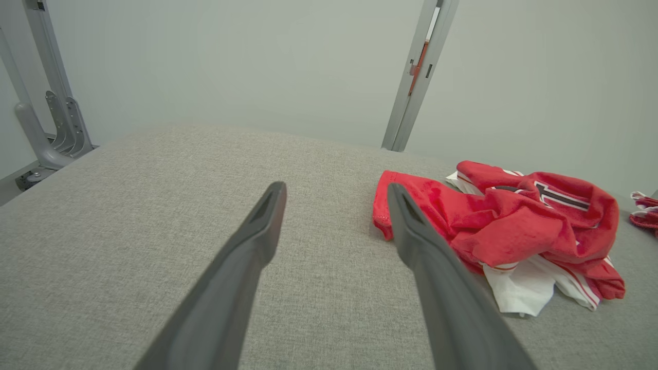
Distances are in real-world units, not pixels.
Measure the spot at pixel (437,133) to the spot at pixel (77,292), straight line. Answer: I'd say 0.810 meters.
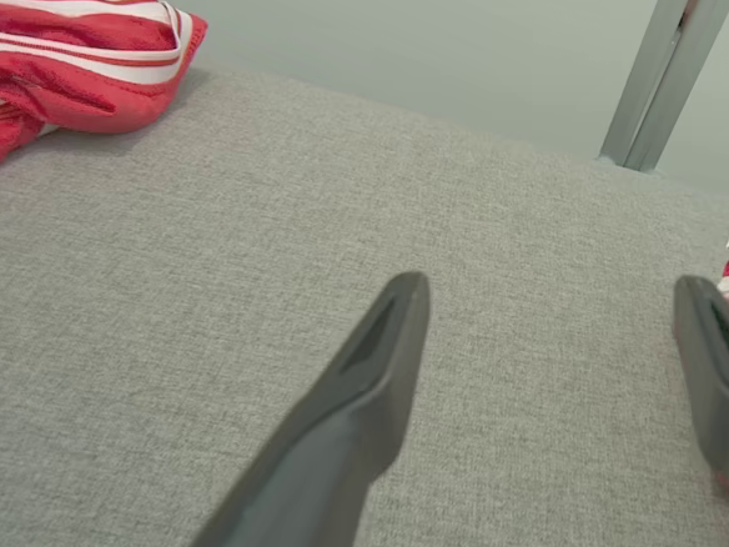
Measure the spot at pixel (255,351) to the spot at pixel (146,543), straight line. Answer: I'd say 0.071 meters.
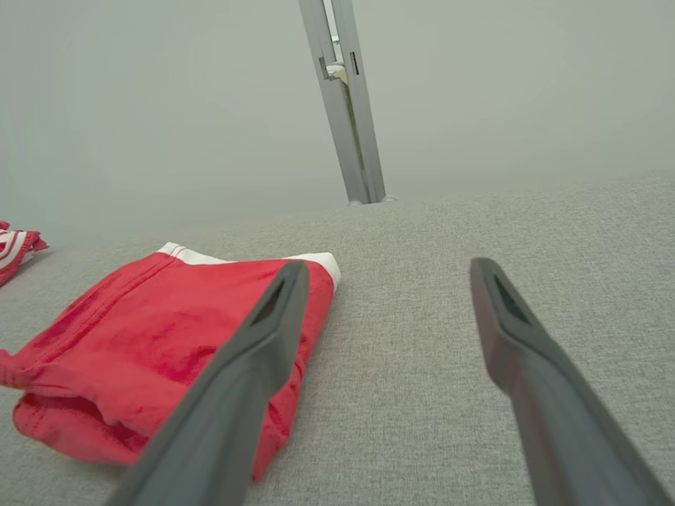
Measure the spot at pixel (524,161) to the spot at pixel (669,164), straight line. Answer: I'd say 0.244 meters.
